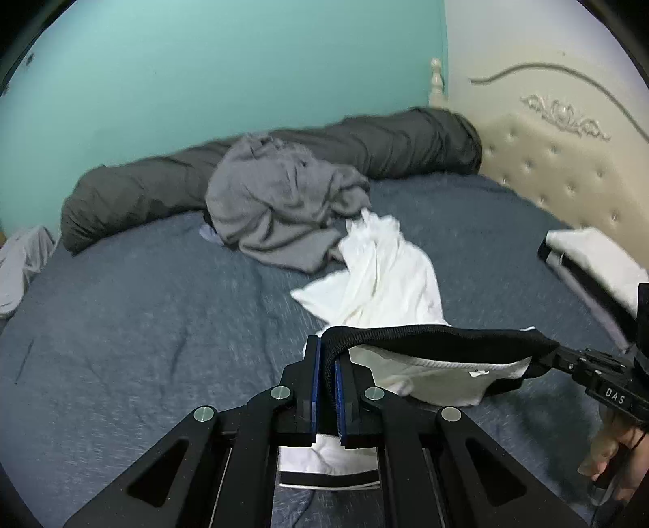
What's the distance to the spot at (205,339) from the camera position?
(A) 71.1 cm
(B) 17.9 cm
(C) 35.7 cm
C
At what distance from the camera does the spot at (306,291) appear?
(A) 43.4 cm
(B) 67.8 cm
A
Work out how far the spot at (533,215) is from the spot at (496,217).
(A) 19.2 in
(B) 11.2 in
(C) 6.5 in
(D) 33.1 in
C
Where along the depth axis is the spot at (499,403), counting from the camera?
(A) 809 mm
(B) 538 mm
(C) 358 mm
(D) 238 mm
D
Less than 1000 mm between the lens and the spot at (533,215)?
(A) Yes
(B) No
A
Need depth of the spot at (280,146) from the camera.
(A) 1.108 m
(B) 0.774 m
B
